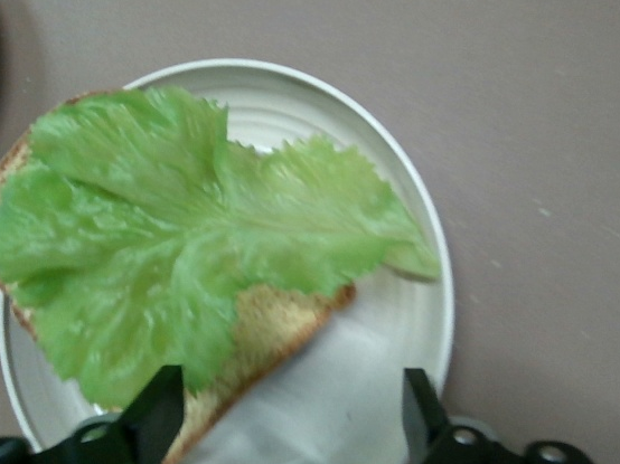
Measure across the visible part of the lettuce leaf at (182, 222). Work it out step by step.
Real size: about 12.2 cm
Edge pixels: (16, 302), (335, 150)
Apparent size = sqrt((335 - 16)^2 + (302 - 150)^2) = 353 px
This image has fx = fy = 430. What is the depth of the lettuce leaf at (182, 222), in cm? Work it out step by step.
Distance = focal length * real size / apparent size = 430 * 12.2 / 353 = 14.9 cm
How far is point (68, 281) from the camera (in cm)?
14.4
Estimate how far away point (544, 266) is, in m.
0.173
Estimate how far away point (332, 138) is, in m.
0.182
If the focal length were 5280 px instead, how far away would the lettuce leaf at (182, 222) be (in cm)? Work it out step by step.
Distance = focal length * real size / apparent size = 5280 * 12.2 / 353 = 182.5 cm
